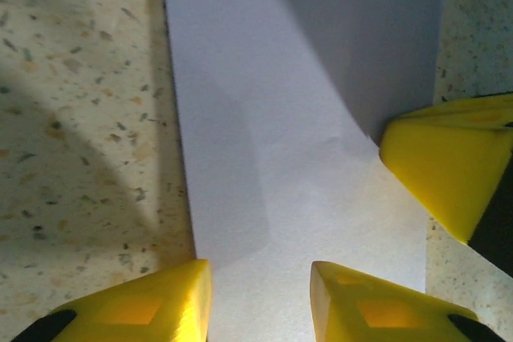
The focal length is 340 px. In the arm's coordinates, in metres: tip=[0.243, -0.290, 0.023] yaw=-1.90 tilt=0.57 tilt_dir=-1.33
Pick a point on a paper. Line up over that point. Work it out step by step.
Paper: at (291, 186)
Going straight down, the gripper lands at: (241, 260)
Offset right in the image ≈ 0.017 m
Offset up in the image ≈ 0.021 m
Image right, in the arm's axes = (cos(yaw), sin(yaw)) = (cos(-1.90), sin(-1.90)) = (-0.323, -0.946)
Image up, in the arm's axes = (-sin(yaw), cos(yaw)) = (0.946, -0.323)
Move = offset right × image right + offset up × image up = 0.017 × (-0.323, -0.946) + 0.021 × (0.946, -0.323) = (0.014, -0.023) m
Goal = tip + move = (0.243, -0.290) + (0.014, -0.023) = (0.257, -0.313) m
Distance to move = √(0.014² + (-0.023)²) = 0.027 m
Already lined up (within 0.02 m)? 0.027 ≥ 0.02, so no
